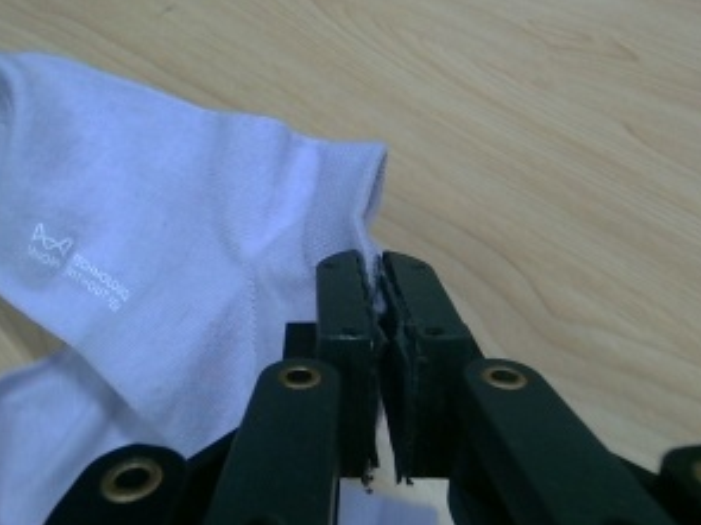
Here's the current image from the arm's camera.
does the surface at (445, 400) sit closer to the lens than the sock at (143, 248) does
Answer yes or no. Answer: yes
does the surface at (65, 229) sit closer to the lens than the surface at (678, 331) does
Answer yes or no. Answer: yes
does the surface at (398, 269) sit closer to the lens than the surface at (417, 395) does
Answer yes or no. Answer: no
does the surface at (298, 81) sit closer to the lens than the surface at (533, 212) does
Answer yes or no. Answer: no
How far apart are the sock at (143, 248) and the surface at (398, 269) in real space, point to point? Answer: About 74 millimetres.
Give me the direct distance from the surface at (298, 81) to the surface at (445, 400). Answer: Roughly 227 millimetres in a straight line.
